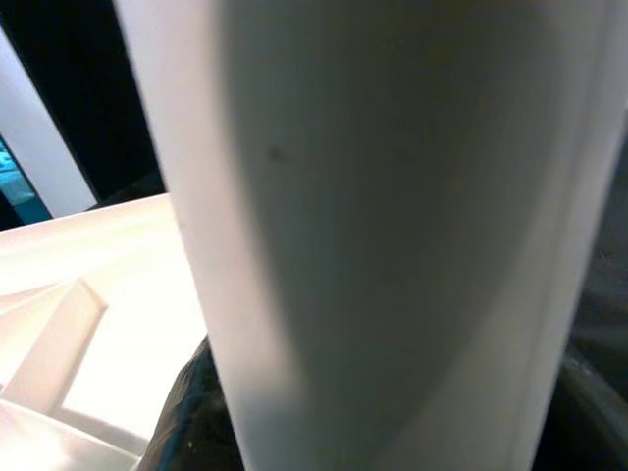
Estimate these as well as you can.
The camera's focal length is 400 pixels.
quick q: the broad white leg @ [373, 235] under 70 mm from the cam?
Yes.
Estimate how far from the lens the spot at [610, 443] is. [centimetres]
Looks like 5.6 cm.
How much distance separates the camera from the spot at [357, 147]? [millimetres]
Approximately 41 mm.
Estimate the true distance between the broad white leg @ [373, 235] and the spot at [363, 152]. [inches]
Looks like 0.4 in.
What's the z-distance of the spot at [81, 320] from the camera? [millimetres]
Maybe 250 mm.
